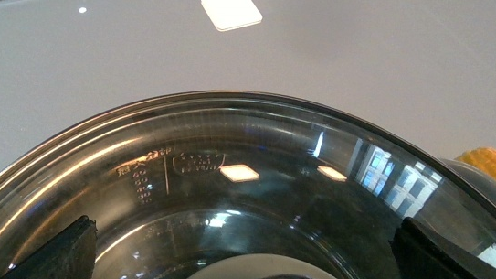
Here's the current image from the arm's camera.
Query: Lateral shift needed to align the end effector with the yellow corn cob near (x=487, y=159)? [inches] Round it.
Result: 9in to the right to line up with the yellow corn cob near (x=487, y=159).
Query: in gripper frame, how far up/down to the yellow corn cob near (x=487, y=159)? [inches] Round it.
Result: The TCP, moving up or down in gripper coordinates to center on the yellow corn cob near (x=487, y=159), needs to go 3in down.
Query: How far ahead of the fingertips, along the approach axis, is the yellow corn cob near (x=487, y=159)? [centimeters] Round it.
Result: About 17cm along the axis.
